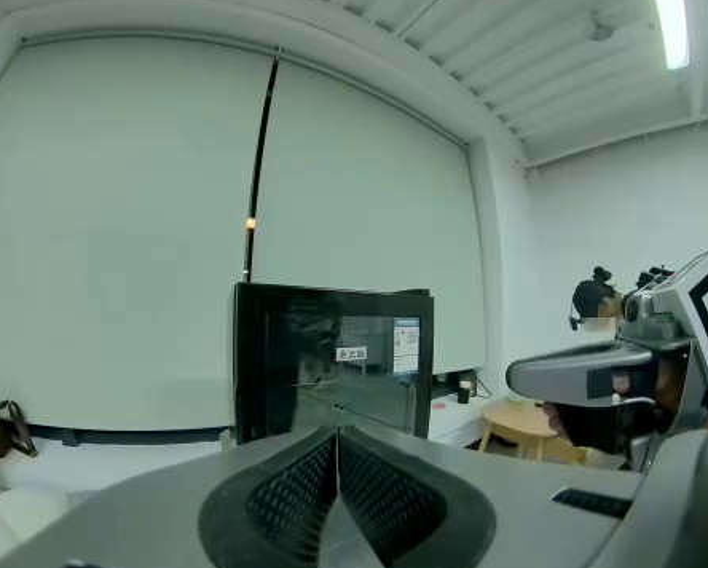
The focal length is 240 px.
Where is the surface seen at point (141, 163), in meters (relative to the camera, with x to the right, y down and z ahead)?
(-0.874, -0.537, 0.750)

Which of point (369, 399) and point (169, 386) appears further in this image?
point (169, 386)

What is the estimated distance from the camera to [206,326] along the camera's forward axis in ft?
2.813

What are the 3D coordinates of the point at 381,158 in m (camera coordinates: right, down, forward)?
(0.183, -0.794, 1.459)

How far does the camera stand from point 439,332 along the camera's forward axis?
1.550 metres

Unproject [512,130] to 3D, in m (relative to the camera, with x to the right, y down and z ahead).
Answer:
(1.673, -1.636, 2.121)

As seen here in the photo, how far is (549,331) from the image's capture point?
2.166 m

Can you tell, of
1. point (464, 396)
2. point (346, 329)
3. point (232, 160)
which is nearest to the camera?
point (346, 329)

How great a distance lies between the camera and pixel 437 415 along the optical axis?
1342 mm

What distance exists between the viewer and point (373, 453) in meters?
0.076

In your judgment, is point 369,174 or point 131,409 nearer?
point 131,409

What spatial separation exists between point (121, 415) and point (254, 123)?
57.05 inches

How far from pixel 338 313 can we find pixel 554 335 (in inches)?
110.34

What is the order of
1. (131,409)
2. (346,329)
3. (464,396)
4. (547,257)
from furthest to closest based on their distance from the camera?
(547,257), (464,396), (131,409), (346,329)

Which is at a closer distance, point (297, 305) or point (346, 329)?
point (297, 305)

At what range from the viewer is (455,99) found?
5.439 ft

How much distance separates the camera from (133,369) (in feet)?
2.219

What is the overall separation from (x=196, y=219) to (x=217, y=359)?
595 mm

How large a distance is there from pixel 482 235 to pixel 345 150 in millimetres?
1302

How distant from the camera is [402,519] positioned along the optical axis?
0.188ft

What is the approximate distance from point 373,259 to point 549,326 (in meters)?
2.203

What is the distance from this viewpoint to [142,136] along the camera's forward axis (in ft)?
2.457

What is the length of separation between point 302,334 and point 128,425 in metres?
0.991
